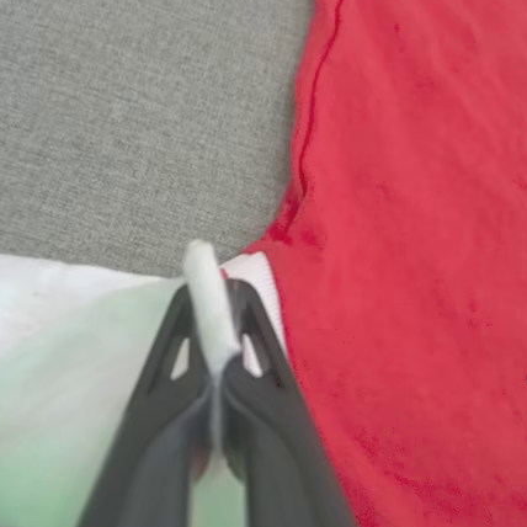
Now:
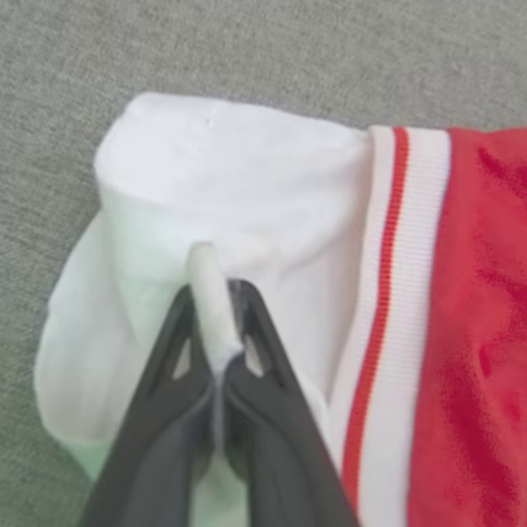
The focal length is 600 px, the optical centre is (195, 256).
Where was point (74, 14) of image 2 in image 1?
[54, 150]
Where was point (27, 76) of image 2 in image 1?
[14, 212]
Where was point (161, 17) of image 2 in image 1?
[132, 147]
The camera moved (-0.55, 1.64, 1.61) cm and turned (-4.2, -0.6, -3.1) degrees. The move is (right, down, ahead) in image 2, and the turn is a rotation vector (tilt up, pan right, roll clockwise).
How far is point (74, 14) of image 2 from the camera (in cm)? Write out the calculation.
In image 1: (54, 150)
Lens distortion: small
Without the rotation = (54, 150) rotated by (4.2, 0.6, 3.1) degrees = (66, 97)
Parallax in y = 97 − 14 = 83 px
Pixels from centre = 97 − 256 = -159 px
Depth = (focal length × move down − pixels from centre × move ahead) / parallax = (600 × 1.64 − (-159) × 1.61) / 83 = (984 − (-255.99)) / 83 = 1239.99 / 83 = 14.9 cm
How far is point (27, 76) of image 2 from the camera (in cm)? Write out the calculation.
In image 1: (14, 212)
Lens distortion: small
Without the rotation = (14, 212) rotated by (4.2, 0.6, 3.1) degrees = (23, 158)
Parallax in y = 158 − 76 = 82 px
Pixels from centre = 158 − 256 = -98 px
Depth = (focal length × move down − pixels from centre × move ahead) / parallax = (600 × 1.64 − (-98) × 1.61) / 82 = (984 − (-157.78)) / 82 = 1141.78 / 82 = 13.9 cm
